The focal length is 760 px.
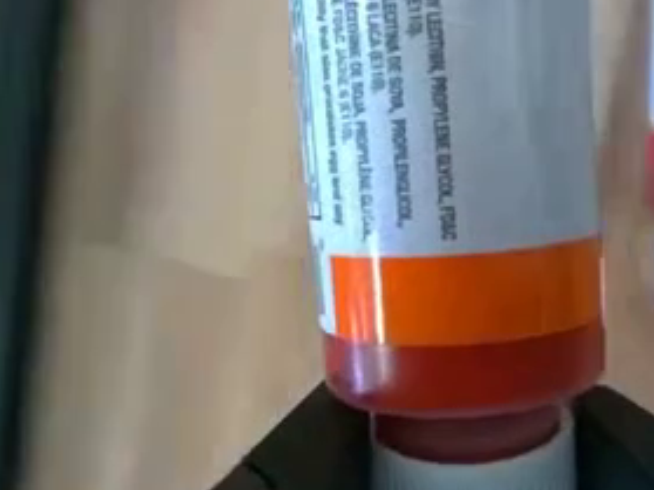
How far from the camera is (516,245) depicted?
0.08 m

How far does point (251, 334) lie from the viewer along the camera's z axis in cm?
21.0

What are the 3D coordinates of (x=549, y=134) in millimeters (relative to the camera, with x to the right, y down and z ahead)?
(23, -11, 76)

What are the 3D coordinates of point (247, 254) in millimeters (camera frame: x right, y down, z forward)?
(-21, 3, 208)

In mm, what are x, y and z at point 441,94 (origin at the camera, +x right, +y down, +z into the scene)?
(11, -15, 74)

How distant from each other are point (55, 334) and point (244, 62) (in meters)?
0.10

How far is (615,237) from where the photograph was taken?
181 millimetres

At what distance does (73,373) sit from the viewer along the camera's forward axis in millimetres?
227

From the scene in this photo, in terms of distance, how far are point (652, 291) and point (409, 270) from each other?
0.12 meters

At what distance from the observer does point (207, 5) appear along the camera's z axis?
0.676 feet

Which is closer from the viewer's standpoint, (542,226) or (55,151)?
(542,226)

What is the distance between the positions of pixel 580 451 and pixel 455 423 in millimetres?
21

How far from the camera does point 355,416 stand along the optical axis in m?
0.09

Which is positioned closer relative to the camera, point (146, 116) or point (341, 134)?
point (341, 134)

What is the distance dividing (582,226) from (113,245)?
16.4 cm

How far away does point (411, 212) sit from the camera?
7.7 centimetres

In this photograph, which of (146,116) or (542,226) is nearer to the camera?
(542,226)

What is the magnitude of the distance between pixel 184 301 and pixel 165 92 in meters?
0.06

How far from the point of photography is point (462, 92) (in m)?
0.07

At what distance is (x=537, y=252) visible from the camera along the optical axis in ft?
0.25
